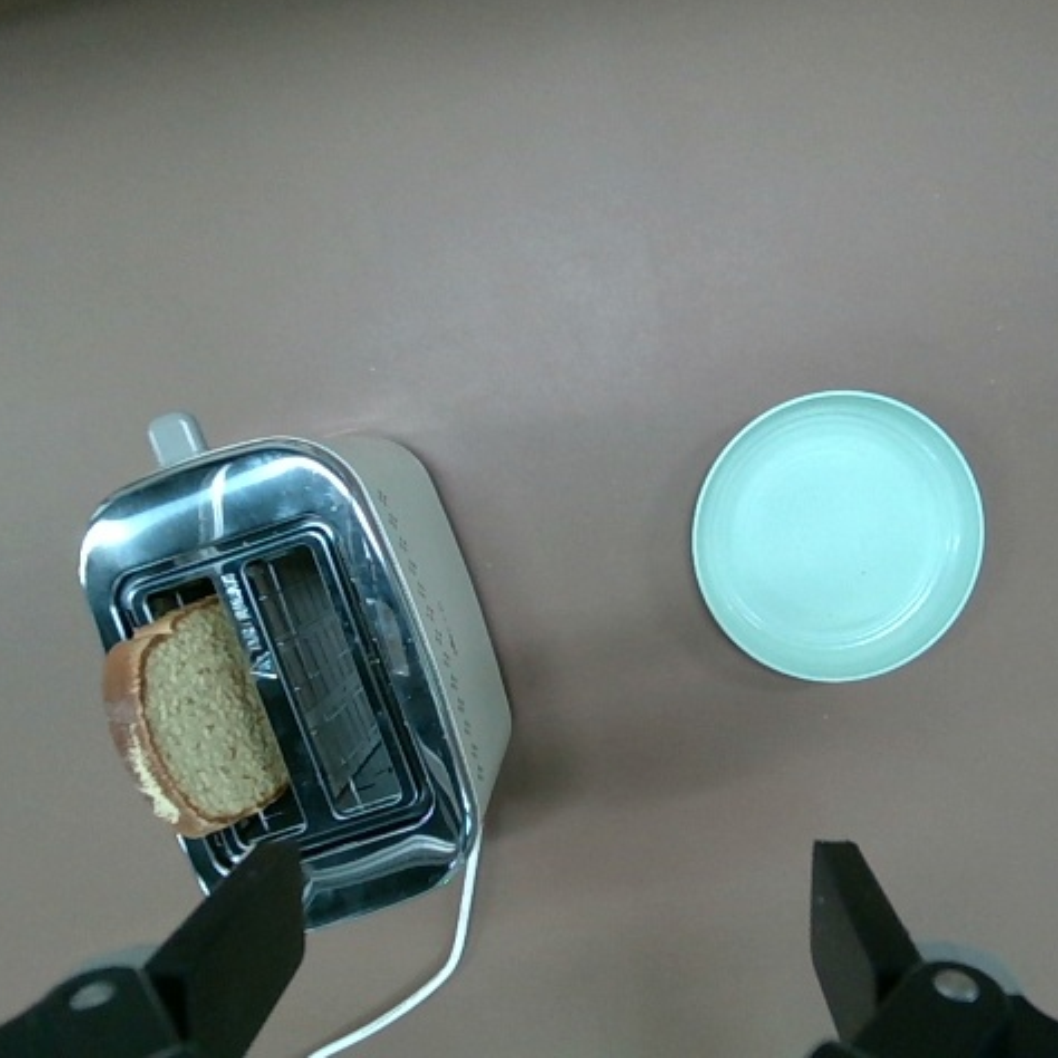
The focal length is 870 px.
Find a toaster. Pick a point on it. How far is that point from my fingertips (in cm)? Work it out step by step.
Where the fingertips would meet: pixel (559, 858), depth ≈ 16.4 cm
Toaster: pixel (322, 543), depth ≈ 42.2 cm
Ahead = object depth - fingertip depth = 42.2 - 16.4 = 25.8 cm
Right of the fingertips ≈ -13.2 cm
Down from the fingertips ≈ -5.7 cm
Straight-line distance = sqrt(ahead^2 + right^2 + down^2) = sqrt(25.8^2 + (-13.2)^2 + (-5.7)^2) = 29.5 cm
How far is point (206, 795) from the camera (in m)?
0.401
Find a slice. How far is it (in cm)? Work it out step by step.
Position in the image: (188, 717)
Opposite edges: (151, 624), (226, 824)
Apparent size = sqrt((226 - 151)^2 + (824 - 624)^2) = 214 px
Physical size ≈ 10.1 cm
Depth = focal length * physical size / apparent size = 870 * 10.1 / 214 = 41.1 cm
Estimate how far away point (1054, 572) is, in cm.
61.1
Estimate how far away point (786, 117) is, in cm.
57.3
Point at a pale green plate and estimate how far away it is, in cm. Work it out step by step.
Position in the image: (838, 527)
Opposite edges: (693, 535), (983, 535)
Apparent size = 983 - 693 = 290 px
Physical size ≈ 19.8 cm
Depth = focal length * physical size / apparent size = 870 * 19.8 / 290 = 59.4 cm
